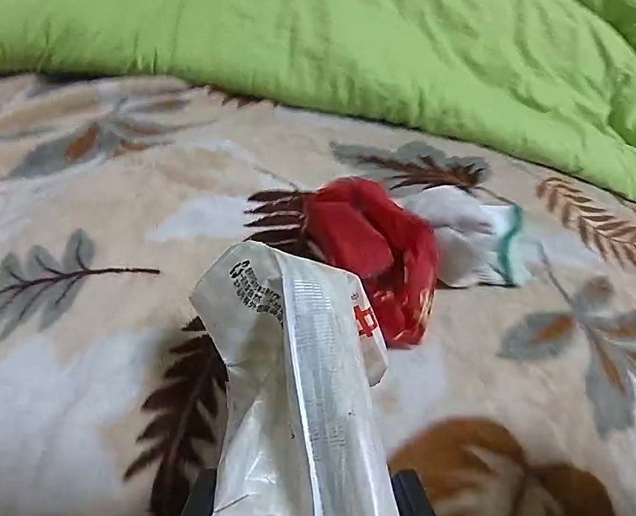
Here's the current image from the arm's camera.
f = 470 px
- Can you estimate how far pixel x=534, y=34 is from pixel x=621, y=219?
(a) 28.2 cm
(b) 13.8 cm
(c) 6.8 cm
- a
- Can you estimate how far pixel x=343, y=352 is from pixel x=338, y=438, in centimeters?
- 2.0 cm
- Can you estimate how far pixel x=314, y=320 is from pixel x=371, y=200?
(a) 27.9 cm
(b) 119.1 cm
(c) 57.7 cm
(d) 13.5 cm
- d
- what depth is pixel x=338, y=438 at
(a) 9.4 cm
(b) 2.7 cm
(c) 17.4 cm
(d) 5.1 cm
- a
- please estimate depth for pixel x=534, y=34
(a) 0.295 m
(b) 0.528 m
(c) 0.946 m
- b
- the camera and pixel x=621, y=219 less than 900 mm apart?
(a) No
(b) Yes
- b
